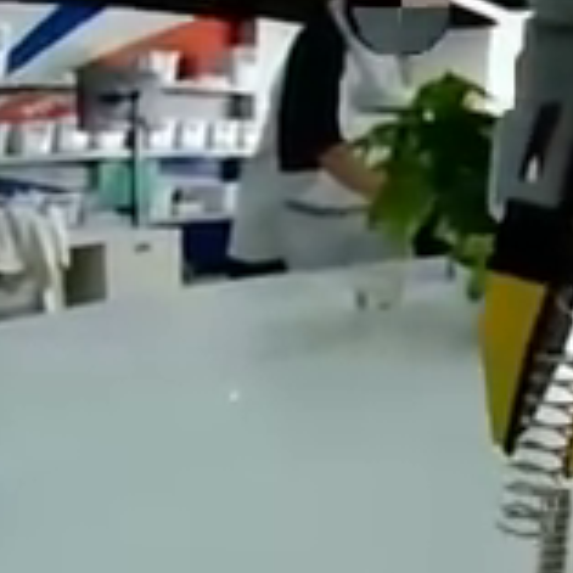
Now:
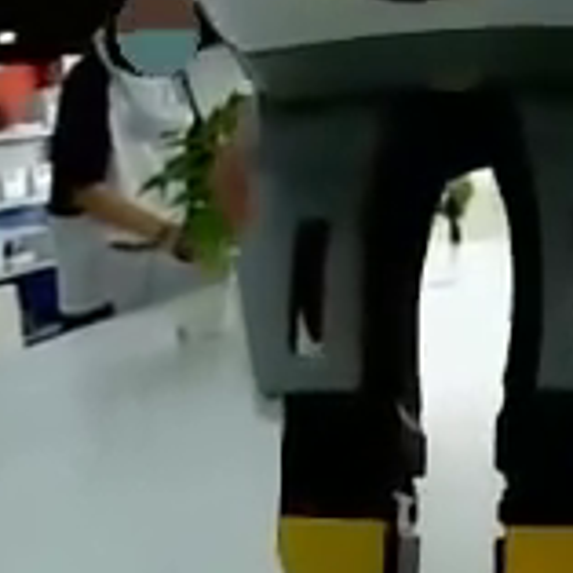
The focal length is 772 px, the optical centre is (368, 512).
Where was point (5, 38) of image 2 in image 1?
out of view
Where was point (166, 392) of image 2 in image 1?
[336, 349]
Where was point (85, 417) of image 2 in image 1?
[252, 359]
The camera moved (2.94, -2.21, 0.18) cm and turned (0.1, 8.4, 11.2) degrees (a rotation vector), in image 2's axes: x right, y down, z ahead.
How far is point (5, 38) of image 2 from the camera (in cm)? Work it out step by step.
Match in image 1: out of view, so can't triangulate
Estimated depth ≈ 363.2 cm
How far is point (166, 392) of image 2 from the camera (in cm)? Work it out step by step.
Match in image 1: (336, 349)
Lens distortion: too large to triangulate
Estimated depth ≈ 80.9 cm
